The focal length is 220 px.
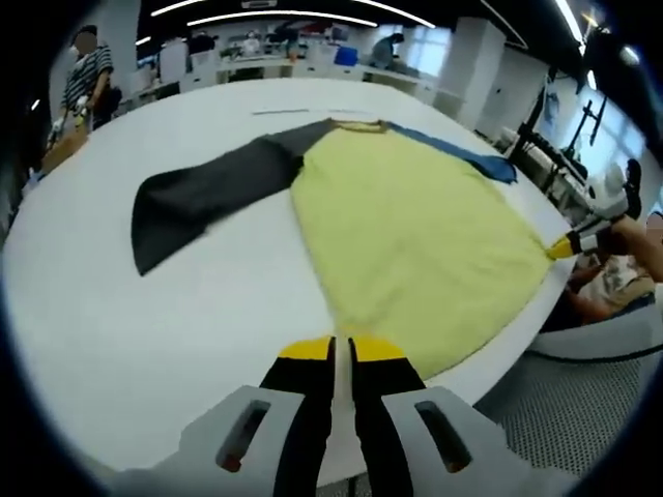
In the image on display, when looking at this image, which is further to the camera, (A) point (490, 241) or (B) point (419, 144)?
(B) point (419, 144)

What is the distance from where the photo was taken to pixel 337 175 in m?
0.259

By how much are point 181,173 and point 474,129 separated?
5.050 meters

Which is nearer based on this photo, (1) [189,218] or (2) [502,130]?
(1) [189,218]

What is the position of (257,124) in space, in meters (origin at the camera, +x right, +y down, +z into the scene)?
(-0.162, -0.233, 0.361)

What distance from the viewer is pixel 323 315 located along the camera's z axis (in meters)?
0.149

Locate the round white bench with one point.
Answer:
(124, 312)

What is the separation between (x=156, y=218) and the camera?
0.553 ft

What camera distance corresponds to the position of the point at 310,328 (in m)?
0.141

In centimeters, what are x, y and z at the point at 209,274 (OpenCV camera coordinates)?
(-10.5, 2.5, 15.3)

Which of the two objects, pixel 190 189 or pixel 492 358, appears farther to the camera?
pixel 190 189

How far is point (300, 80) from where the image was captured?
0.783 m

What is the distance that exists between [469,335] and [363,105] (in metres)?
0.633

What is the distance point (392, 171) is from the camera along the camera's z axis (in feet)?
0.951

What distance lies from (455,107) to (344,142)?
13.240ft

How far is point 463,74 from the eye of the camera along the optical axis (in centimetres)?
253.8

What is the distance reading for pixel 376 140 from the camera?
36.1 centimetres

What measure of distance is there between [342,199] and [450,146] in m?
0.361
